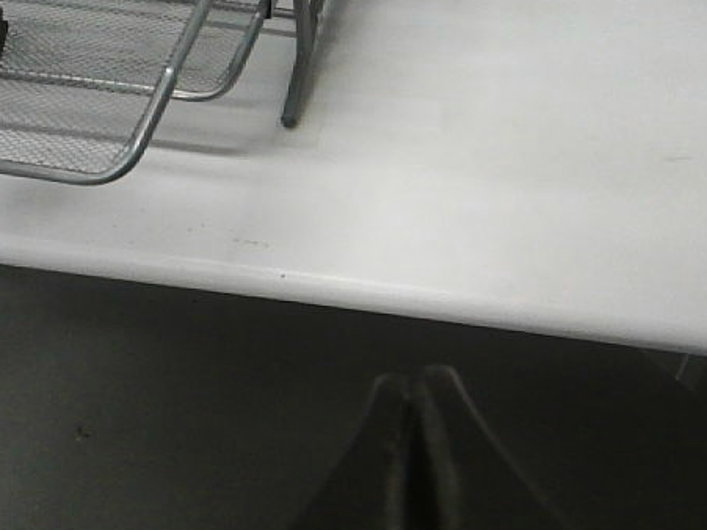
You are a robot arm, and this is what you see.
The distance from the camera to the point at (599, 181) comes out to 464 mm.
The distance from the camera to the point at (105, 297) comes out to 1166 mm.
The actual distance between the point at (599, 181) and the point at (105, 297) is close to 873 mm.
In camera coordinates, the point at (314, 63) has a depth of 531 mm.
